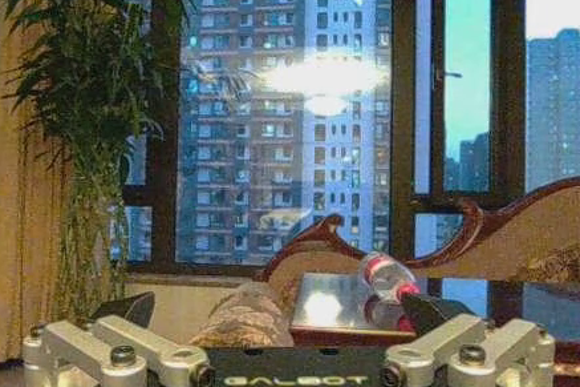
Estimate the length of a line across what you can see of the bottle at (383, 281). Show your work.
Actual size ~ 6.4 cm
Opposite edges: (374, 291), (402, 264)
Apparent size = sqrt((402 - 374)**2 + (291 - 264)**2) = 39 px
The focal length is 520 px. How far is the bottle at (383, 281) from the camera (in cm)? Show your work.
Distance from the camera = focal length * actual size / apparent size = 520 * 6.4 / 39 = 85.3 cm
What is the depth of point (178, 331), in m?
2.917
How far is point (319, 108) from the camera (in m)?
2.976
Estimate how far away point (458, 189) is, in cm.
282.6
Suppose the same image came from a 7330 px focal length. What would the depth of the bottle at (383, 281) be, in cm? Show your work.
Distance from the camera = focal length * actual size / apparent size = 7330 * 6.4 / 39 = 1202.9 cm
